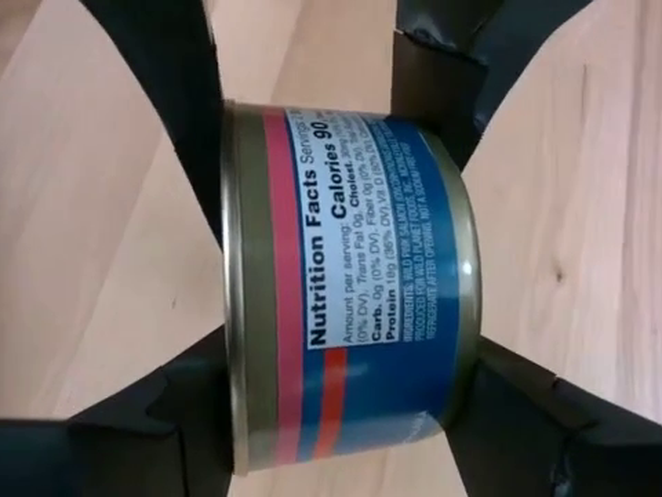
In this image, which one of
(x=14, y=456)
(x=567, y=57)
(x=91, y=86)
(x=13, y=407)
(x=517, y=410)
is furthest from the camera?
(x=567, y=57)

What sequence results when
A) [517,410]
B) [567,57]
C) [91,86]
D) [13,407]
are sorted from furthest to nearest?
[567,57], [91,86], [13,407], [517,410]

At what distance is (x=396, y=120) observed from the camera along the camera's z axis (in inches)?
3.70

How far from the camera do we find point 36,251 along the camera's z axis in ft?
0.630

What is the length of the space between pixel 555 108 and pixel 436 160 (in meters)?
0.193

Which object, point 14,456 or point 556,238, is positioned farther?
point 556,238

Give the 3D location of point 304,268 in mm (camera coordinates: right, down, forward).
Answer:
(-4, 3, 71)

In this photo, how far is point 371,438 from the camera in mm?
83

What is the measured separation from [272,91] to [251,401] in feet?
0.620

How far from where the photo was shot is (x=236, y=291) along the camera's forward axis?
0.069 metres

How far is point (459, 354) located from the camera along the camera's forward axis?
0.081m

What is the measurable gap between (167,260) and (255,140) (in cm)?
13.6

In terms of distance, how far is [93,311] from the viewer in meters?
0.188

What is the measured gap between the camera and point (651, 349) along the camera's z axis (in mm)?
211

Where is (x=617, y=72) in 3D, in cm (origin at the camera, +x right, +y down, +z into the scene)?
(15.5, -9.5, 25.3)

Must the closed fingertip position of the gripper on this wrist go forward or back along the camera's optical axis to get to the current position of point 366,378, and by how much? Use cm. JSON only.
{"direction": "back", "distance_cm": 3.5}

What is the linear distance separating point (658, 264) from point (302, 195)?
22.0 cm

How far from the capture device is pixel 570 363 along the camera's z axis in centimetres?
20.5

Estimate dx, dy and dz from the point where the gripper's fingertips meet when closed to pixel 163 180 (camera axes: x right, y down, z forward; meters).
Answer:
(-0.082, -0.053, 0.098)

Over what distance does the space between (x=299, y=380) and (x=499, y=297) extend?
6.33 inches

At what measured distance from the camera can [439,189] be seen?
0.082m

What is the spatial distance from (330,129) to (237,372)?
0.047 m

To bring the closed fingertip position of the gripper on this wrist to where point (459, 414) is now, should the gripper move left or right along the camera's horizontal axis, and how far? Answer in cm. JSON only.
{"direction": "right", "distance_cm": 2.2}

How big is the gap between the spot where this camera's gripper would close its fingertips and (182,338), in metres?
0.106

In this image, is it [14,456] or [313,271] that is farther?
[313,271]

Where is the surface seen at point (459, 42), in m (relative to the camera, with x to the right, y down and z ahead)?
(0.025, -0.040, 0.088)

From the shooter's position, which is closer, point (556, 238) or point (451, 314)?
point (451, 314)
